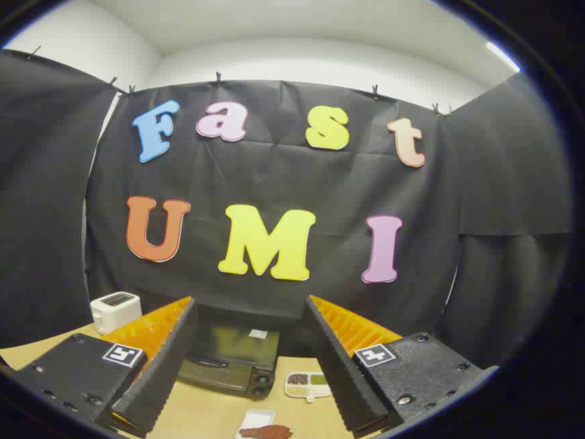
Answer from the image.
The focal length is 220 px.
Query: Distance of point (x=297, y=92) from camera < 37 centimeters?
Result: no
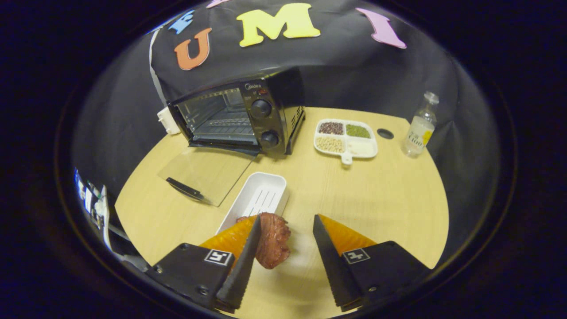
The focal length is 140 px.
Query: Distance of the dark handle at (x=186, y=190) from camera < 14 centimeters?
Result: no
